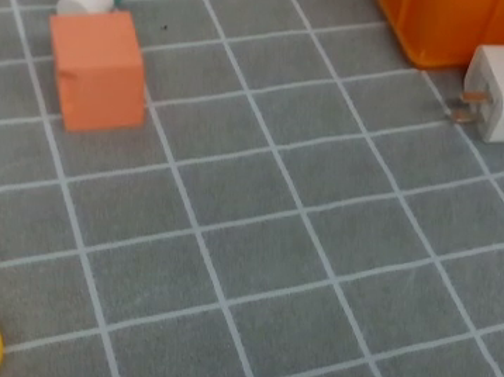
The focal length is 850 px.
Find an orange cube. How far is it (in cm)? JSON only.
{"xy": [100, 75], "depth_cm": 37.0}
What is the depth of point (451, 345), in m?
0.351
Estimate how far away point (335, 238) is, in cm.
37.6
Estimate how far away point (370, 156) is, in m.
0.410
